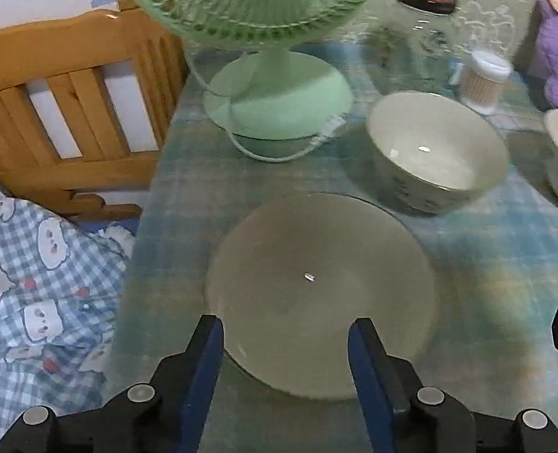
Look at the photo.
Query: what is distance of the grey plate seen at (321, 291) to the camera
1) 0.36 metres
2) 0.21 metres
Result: 2
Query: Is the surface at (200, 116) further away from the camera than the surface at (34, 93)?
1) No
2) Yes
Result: 1
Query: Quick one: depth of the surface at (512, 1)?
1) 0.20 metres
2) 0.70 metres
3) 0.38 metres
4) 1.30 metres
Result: 3
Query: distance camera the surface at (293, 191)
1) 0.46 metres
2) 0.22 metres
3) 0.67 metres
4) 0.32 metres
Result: 4
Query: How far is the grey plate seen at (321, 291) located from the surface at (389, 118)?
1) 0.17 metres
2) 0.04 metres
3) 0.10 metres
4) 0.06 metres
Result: 1
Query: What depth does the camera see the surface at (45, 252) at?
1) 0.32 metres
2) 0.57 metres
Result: 2
